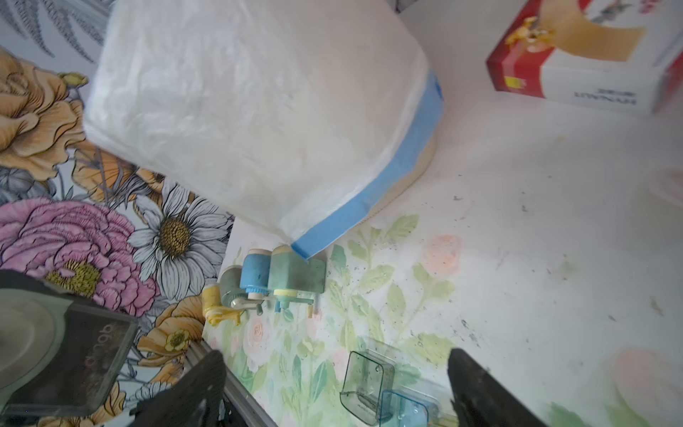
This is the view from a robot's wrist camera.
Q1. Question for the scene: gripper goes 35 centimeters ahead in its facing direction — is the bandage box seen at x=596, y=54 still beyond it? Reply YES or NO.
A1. NO

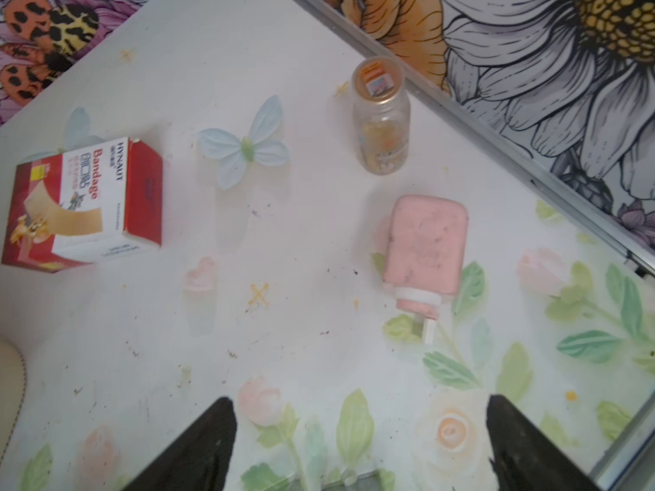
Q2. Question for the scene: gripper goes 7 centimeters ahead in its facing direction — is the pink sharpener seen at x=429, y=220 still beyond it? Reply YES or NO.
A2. YES

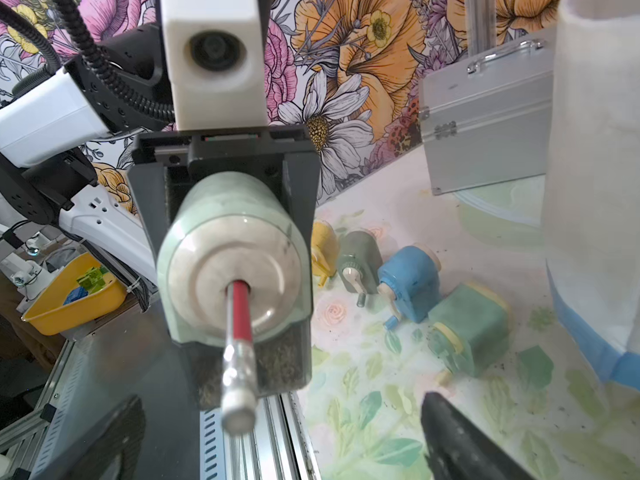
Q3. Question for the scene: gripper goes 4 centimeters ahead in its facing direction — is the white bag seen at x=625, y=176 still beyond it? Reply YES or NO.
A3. YES

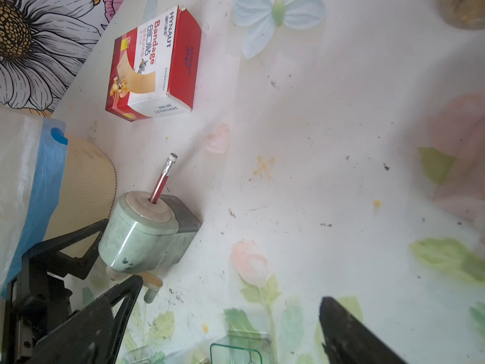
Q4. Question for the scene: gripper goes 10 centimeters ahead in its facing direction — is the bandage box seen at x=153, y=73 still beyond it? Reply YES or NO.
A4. YES

